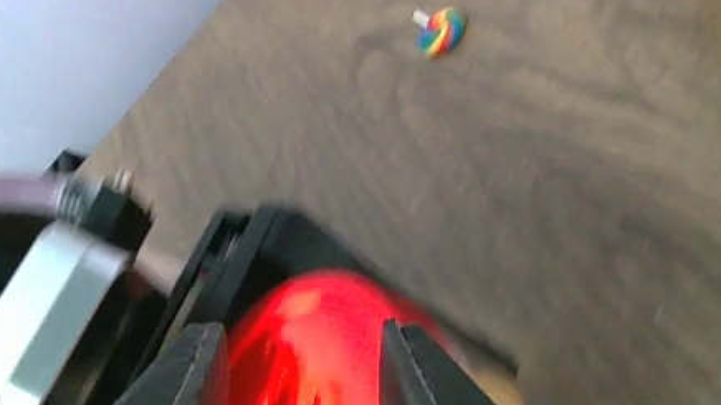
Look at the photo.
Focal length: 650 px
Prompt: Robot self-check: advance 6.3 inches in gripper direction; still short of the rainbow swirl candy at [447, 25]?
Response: yep

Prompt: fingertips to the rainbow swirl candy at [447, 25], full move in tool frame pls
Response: 0.077 meters right, 0.023 meters down and 0.261 meters forward

